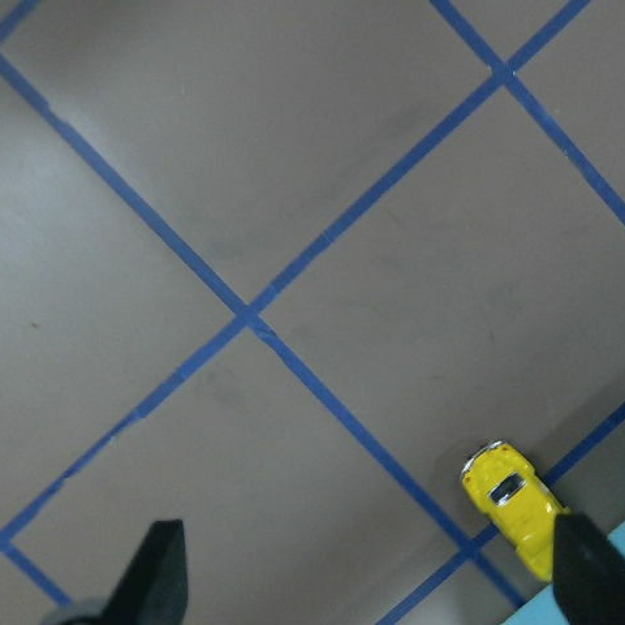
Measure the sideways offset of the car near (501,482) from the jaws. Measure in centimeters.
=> Measured left/right from the fingertips, the car near (501,482) sits 11.0 cm to the right.
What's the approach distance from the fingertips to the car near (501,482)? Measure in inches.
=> Looking down the gripper's axis, the fingertips are behind the car near (501,482) by 9.6 in.
